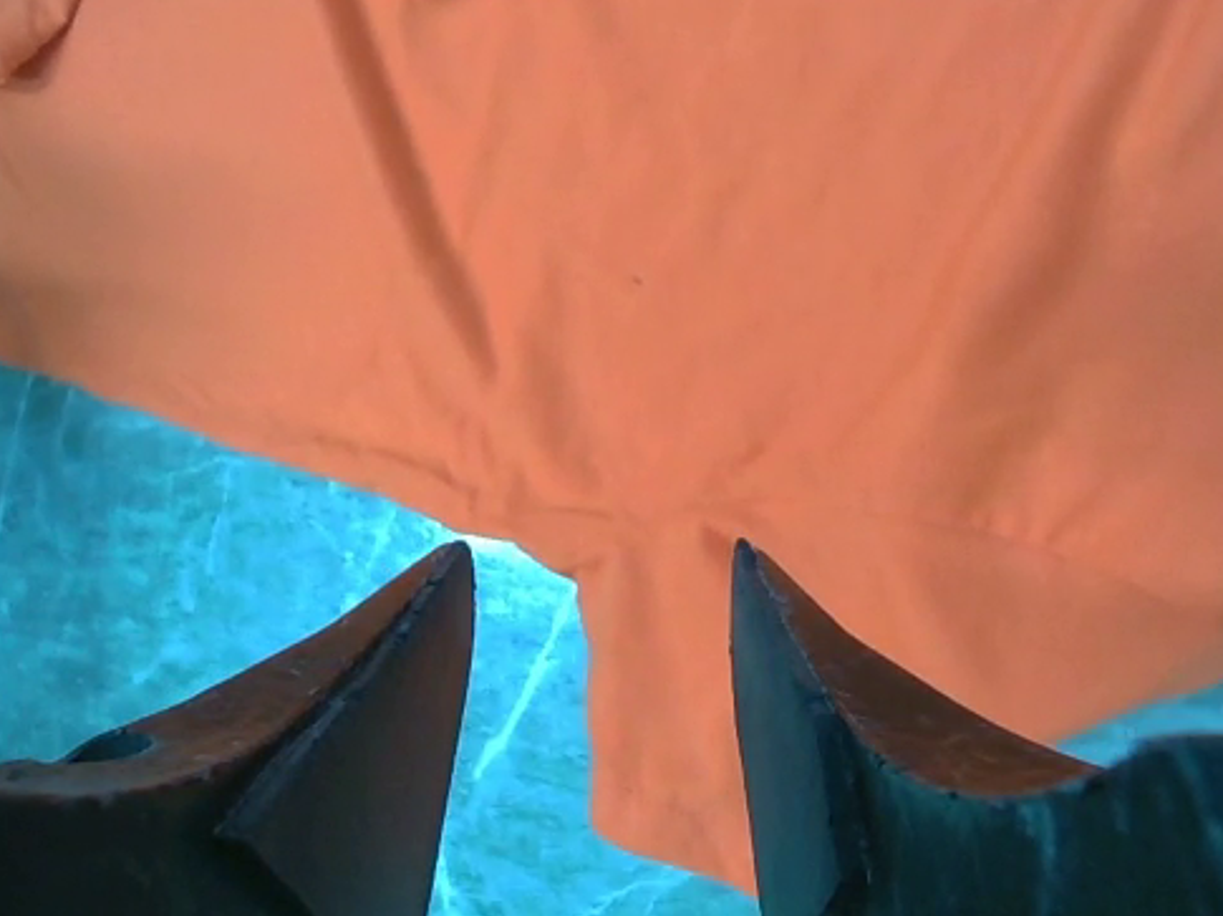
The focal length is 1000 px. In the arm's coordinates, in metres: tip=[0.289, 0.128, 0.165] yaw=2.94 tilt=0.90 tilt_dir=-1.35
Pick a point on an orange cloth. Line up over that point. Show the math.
Orange cloth: at (911, 218)
Spot straight below the gripper: (864, 472)
Offset right in the image ~ 0.012 m
Offset up in the image ~ 0.072 m
Image right, in the arm's axes = (cos(yaw), sin(yaw)) = (cos(2.94), sin(2.94)) = (-0.980, 0.200)
Image up, in the arm's axes = (-sin(yaw), cos(yaw)) = (-0.200, -0.980)
Move = offset right * image right + offset up * image up = 0.012 * (-0.980, 0.200) + 0.072 * (-0.200, -0.980) = (-0.026, -0.068) m
Target = tip + move = (0.289, 0.128) + (-0.026, -0.068) = (0.263, 0.060) m
Length of the move = sqrt((-0.026)**2 + (-0.068)**2) = 0.073 m
Lined up to begin with (within 0.02 m)? 0.073 >= 0.02, so no
